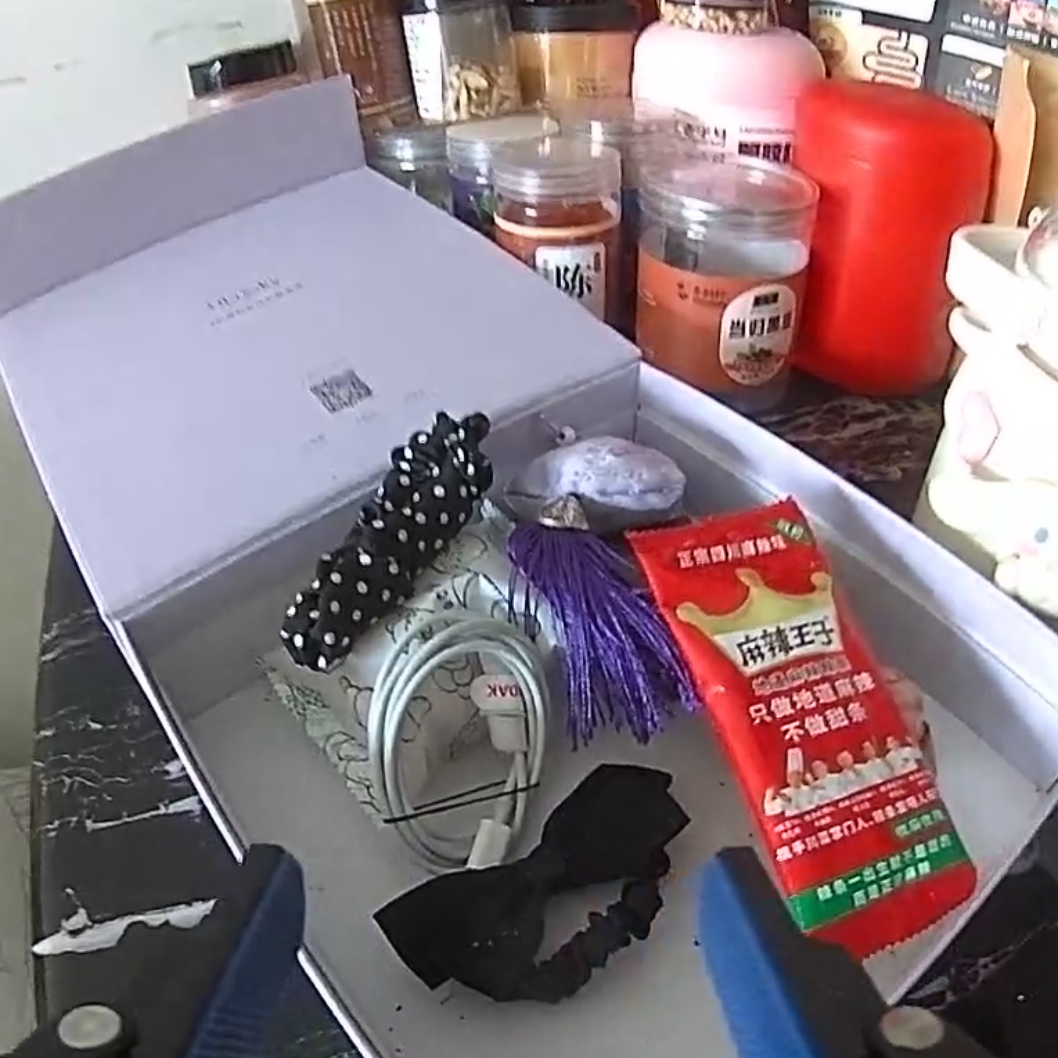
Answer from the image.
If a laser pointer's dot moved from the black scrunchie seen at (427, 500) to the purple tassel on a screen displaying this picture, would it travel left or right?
right
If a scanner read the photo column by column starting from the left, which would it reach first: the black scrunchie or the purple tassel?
the black scrunchie
